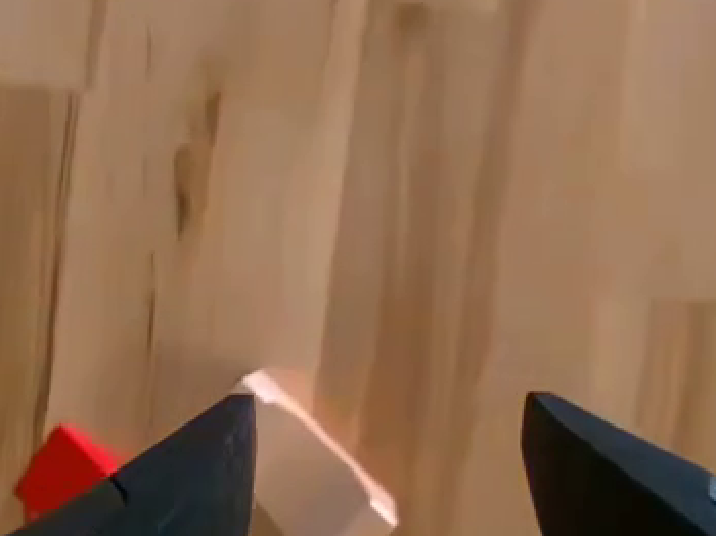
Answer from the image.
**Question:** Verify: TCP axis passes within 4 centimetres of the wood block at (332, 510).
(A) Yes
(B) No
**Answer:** B

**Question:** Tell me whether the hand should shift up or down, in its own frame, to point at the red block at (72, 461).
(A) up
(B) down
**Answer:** B

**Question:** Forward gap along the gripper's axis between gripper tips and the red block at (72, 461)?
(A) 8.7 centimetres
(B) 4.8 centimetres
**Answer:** A

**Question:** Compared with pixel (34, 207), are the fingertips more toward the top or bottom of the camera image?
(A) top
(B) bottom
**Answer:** B

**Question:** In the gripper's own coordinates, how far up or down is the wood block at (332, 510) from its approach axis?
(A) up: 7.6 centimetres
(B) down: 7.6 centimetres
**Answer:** B

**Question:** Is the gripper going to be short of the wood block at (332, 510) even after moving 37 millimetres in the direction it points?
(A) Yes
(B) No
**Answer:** A

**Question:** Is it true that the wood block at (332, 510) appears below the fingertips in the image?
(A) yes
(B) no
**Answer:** A

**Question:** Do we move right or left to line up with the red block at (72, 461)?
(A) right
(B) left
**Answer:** B

